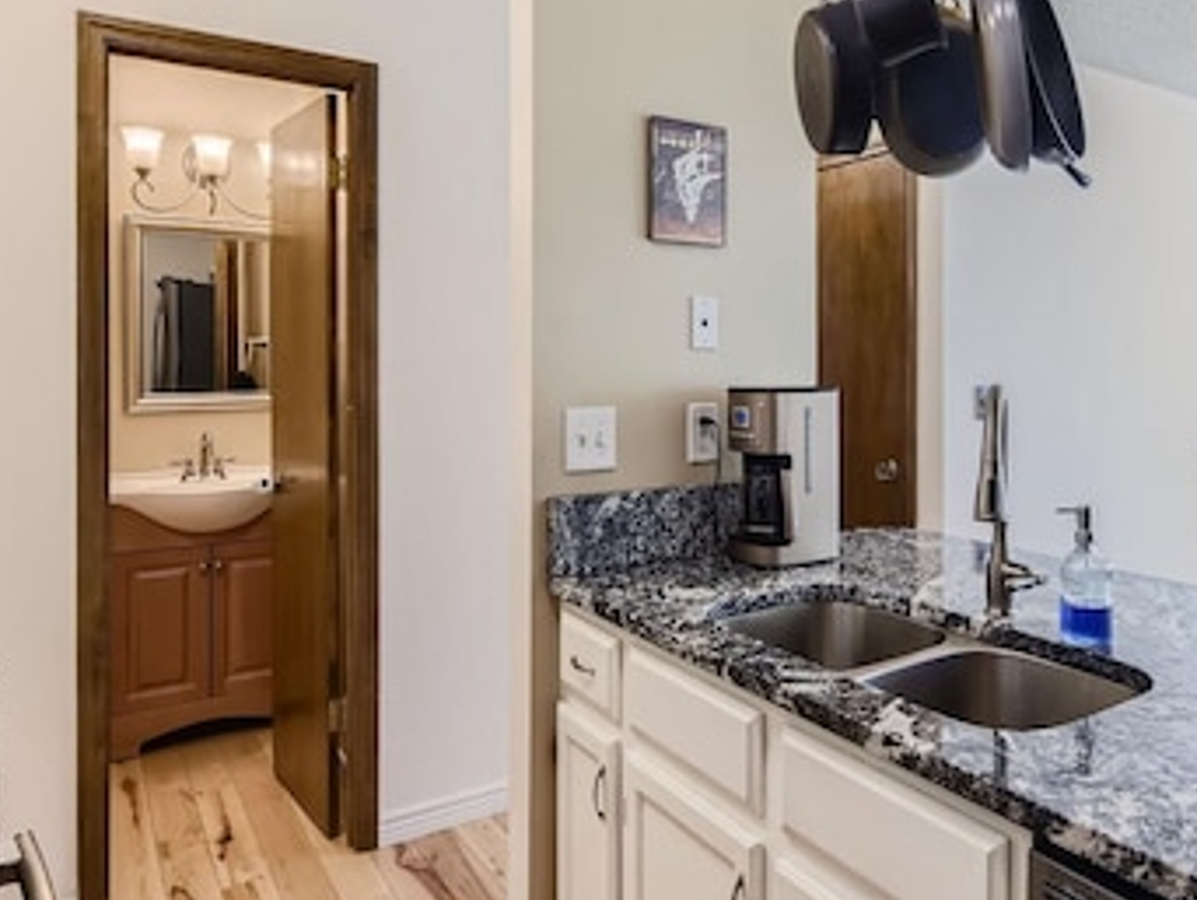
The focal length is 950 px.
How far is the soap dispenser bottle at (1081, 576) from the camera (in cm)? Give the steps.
Opposite edges: (1085, 503), (1085, 645)
Real size ≈ 22.0 cm
Apparent size = 645 − 503 = 142 px
Depth = focal length × real size / apparent size = 950 × 22.0 / 142 = 147.2 cm
